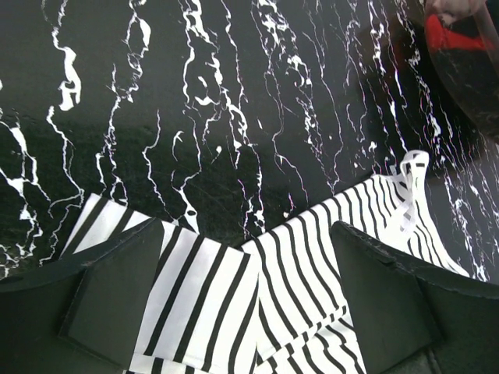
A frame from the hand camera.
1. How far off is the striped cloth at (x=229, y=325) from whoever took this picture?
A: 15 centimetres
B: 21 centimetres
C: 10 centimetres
B
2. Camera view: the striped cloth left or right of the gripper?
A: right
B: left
B
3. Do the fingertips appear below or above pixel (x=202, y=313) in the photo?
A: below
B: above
B
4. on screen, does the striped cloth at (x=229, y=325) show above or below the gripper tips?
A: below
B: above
A
